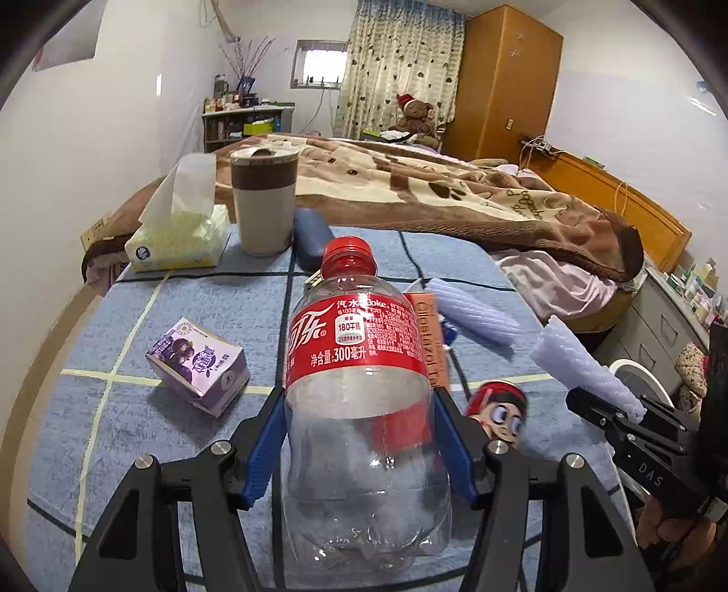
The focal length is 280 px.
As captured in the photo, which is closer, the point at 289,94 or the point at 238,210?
the point at 238,210

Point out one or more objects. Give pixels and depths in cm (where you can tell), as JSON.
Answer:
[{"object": "clear plastic bottle", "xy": [364, 410]}, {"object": "blue cloth-covered worktop", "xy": [137, 446], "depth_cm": 14.5}, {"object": "purple carton", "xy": [198, 364], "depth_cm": 17.2}]

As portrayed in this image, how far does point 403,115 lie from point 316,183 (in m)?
2.051

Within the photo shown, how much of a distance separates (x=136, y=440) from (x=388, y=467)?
0.662ft

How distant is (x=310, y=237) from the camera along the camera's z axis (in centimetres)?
34.9

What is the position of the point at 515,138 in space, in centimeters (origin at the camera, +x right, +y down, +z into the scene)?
(116.8, -136.6, 154.2)

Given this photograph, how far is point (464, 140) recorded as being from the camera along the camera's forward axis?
6.050 ft

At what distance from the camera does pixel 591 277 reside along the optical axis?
632mm

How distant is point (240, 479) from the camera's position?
63 millimetres

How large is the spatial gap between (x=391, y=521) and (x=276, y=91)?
2.885 meters

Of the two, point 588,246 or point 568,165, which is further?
point 568,165

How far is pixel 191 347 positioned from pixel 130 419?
0.088 metres

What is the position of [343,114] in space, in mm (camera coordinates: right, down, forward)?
(-159, -1844, 2028)

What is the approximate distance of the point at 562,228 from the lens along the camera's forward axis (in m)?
0.717

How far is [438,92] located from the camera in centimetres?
186.3

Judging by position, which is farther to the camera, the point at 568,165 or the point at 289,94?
the point at 289,94

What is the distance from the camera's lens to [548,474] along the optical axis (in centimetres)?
5.9

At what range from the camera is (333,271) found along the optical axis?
0.472 feet
